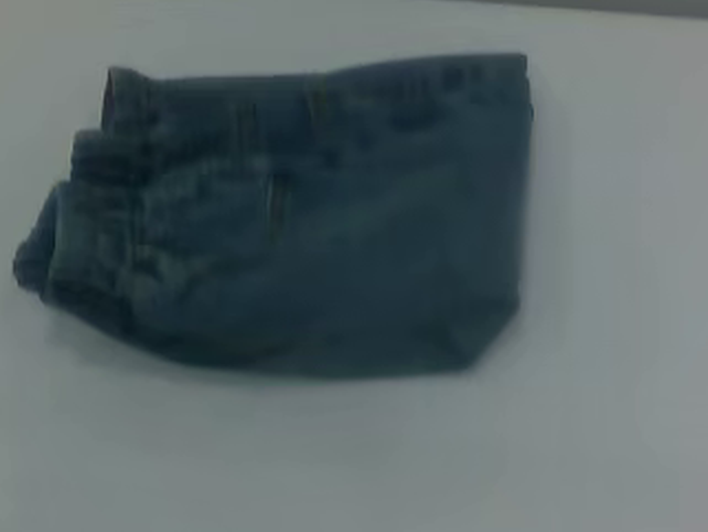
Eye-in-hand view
**Estimate the distance that separates the pants located at column 290, row 221 and the spot at pixel column 653, row 25. Roughly is fine. Reply in plain English.**
Roughly 0.27 m.

**what is distance between the spot at pixel column 223, row 464 and the spot at pixel column 451, row 519
Roughly is fine. Reply in plain English.**
Somewhere around 0.11 m.

**Estimate depth: the pants located at column 290, row 221. Roughly is fine. Reply in plain English.**
I'd estimate 0.71 m.

**Length of the straight line joining the spot at pixel column 369, row 360 and the spot at pixel column 700, row 290? Roughly is fine. Reply in plain English.**
Approximately 0.17 m.

**Please determine how far apart the spot at pixel column 351, row 385 and the spot at pixel column 47, row 34 are. Roughly is fine. Reply in plain English.**
Roughly 0.37 m in a straight line.

**What's the distance from my viewpoint to the spot at pixel column 351, row 385? Roughly is fine. Reply in plain English.**
Around 0.67 m.

